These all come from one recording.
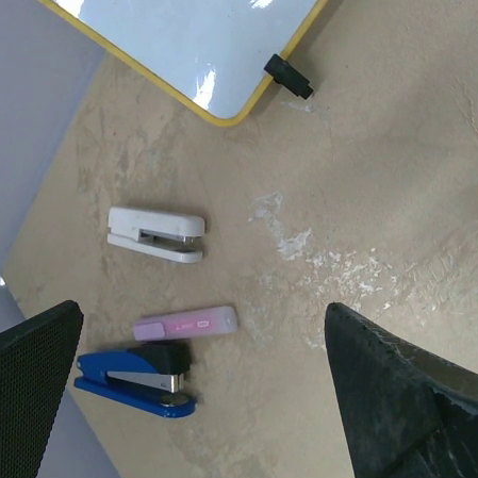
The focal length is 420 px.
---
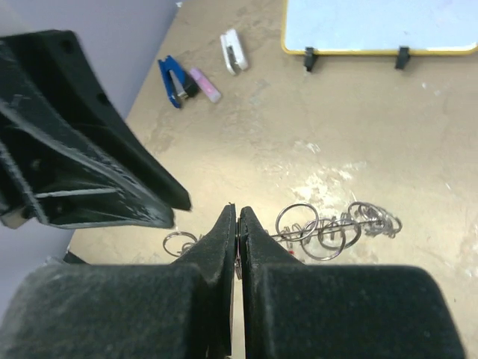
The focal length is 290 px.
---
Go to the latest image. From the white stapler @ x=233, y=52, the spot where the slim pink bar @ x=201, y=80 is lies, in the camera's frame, 2.7 inches to the left, 2.0 inches down and 0.9 inches forward.
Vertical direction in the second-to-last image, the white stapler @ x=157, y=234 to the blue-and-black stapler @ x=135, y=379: down.
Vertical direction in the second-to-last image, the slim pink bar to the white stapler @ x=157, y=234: up.
